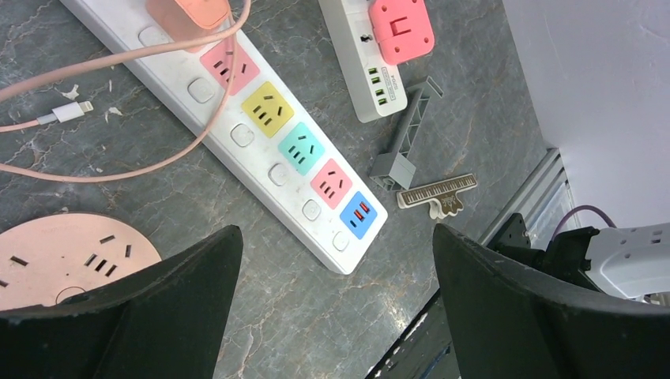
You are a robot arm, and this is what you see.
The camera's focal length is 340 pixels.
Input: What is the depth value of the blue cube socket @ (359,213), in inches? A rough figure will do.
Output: Close to 13 inches.
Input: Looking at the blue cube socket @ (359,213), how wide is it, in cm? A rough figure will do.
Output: I'd put it at 3 centimeters.
